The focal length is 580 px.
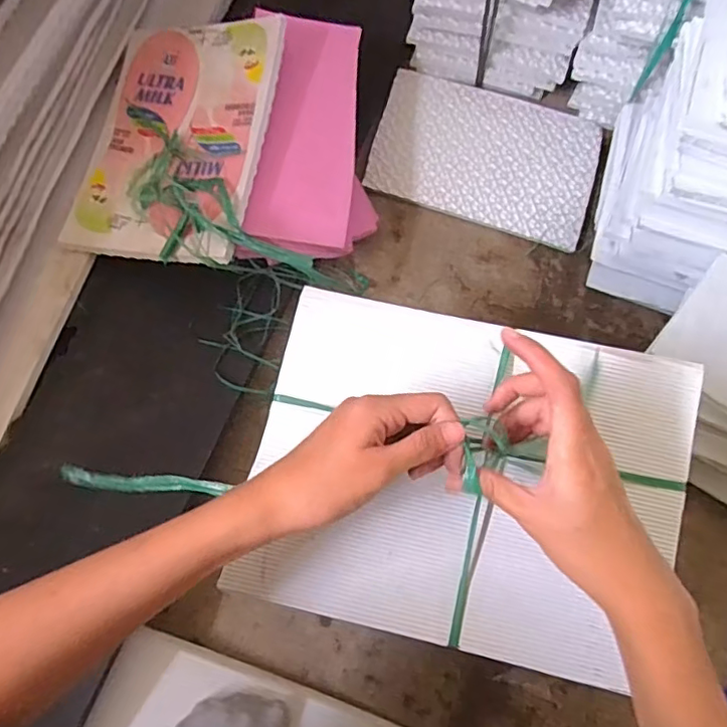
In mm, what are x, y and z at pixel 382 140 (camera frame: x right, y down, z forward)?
(24, -275, 718)

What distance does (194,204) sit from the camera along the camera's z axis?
57.0 centimetres

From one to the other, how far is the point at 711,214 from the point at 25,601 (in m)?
0.589

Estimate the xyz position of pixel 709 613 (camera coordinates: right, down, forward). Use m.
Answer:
(0.353, 0.256, 0.582)

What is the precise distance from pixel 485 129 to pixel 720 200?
31.1 centimetres

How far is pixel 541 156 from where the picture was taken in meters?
0.717

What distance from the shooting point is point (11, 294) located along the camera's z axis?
584 mm

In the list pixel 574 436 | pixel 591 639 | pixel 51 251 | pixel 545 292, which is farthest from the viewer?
pixel 545 292

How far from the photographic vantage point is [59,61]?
601 mm

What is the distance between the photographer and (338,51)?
0.645m

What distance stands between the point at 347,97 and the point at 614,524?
0.537 metres

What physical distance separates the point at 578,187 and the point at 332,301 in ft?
1.457

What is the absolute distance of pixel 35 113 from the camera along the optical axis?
58.6cm

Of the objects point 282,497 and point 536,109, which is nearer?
point 282,497

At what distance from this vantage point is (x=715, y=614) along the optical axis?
0.581 meters

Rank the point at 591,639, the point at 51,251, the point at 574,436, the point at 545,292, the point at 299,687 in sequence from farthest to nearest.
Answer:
the point at 545,292 → the point at 51,251 → the point at 299,687 → the point at 591,639 → the point at 574,436

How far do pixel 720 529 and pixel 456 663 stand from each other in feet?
1.025

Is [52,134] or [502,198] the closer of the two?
[52,134]

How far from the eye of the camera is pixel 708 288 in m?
0.548

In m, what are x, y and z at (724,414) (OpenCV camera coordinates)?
(0.325, 0.046, 0.517)

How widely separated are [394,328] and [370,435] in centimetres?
12.5

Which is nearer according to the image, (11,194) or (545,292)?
(11,194)

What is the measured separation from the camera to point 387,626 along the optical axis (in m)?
0.357
